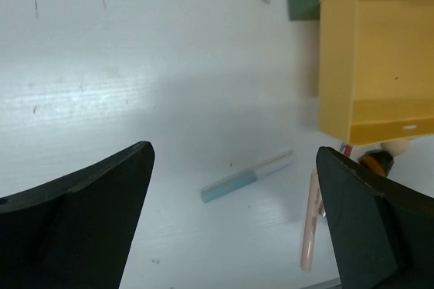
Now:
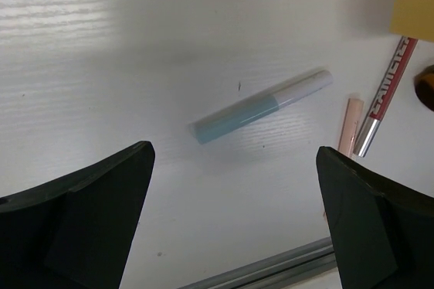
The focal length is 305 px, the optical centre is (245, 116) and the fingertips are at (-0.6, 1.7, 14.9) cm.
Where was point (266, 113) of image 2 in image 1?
[250, 181]
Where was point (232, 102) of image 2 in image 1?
[226, 175]
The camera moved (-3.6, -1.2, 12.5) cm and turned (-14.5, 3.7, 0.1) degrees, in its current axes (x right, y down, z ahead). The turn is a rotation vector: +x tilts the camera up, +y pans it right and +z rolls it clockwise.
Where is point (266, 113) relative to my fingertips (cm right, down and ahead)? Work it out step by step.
In image 1: (250, 181)
Lens distortion: small
With the camera's turn undone = (250, 181) rotated by (14.5, -3.7, -0.1) degrees = (230, 103)
Disparity in x = 230 - 266 = -36 px
Pixels from centre = 230 - 245 = -15 px
Depth = (focal length × move right - pixels from centre × move ahead) / disparity = (305 × (-3.6) - (-15) × 12.5) / (-36) = (-1098 - (-187.5)) / (-36) = -910.5 / (-36) = 25.3 cm
Right of the camera = (x - centre x) × depth / focal length = (266 - 245) × 25.3 / 305 = 1.7 cm
Down from the camera = (y - centre y) × depth / focal length = (113 - 116) × 25.3 / 305 = -0.2 cm
Offset = (right, down, depth) - fingertips = (1.7, -0.2, 25.3) - (-0.6, 1.7, 14.9) = (2.3, -1.9, 10.4) cm
Would the fingertips close on that exact spot? no
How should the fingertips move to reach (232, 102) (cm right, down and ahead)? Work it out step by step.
In image 1: (226, 175)
Lens distortion: small
With the camera's turn undone = (226, 175) rotated by (14.5, -3.7, -0.1) degrees = (207, 97)
Disparity in x = 207 - 232 = -25 px
Pixels from centre = 207 - 245 = -38 px
Depth = (focal length × move right - pixels from centre × move ahead) / disparity = (305 × (-3.6) - (-38) × 12.5) / (-25) = (-1098 - (-475)) / (-25) = -623 / (-25) = 24.9 cm
Right of the camera = (x - centre x) × depth / focal length = (232 - 245) × 24.9 / 305 = -1.1 cm
Down from the camera = (y - centre y) × depth / focal length = (102 - 116) × 24.9 / 305 = -1.1 cm
Offset = (right, down, depth) - fingertips = (-1.1, -1.1, 24.9) - (-0.6, 1.7, 14.9) = (-0.5, -2.8, 10.0) cm
Would the fingertips close on that exact spot? no
